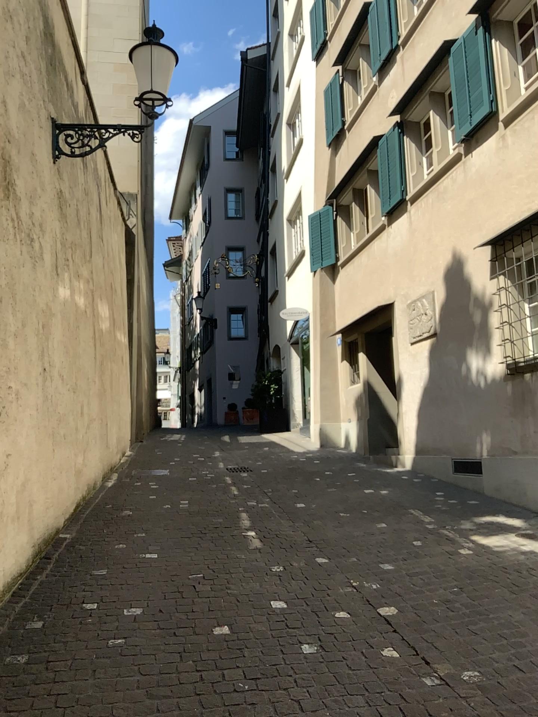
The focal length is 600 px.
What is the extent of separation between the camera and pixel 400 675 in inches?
114

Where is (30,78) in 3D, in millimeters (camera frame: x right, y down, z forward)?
(-1902, -2211, 4773)

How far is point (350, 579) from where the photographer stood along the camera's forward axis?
4141 millimetres

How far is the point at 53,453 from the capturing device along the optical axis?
4.70 metres

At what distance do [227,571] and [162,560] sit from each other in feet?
1.74

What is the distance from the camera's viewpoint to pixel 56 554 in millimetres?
4477

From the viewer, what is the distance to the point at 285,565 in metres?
4.41

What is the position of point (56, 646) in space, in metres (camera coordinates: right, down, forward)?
(-1.11, 1.50, 3.10)

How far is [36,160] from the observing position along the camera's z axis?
15.4 feet

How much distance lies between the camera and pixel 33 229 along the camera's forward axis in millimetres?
4520

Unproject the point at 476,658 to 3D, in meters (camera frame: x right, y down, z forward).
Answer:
(1.05, 1.53, 3.05)

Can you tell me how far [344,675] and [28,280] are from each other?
11.0 feet

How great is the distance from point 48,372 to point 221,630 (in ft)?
8.04

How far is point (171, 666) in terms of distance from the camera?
292 centimetres

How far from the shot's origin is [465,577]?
4.16 metres
